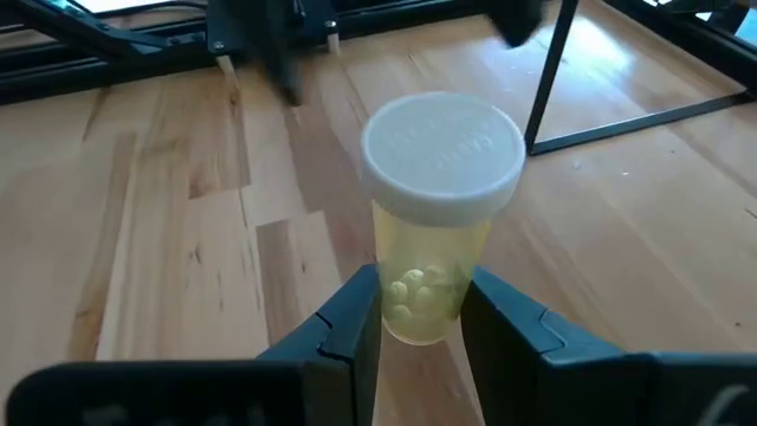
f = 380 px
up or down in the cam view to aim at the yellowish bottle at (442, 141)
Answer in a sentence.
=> In image space, the end effector points at the yellowish bottle at (442, 141) after moving up.
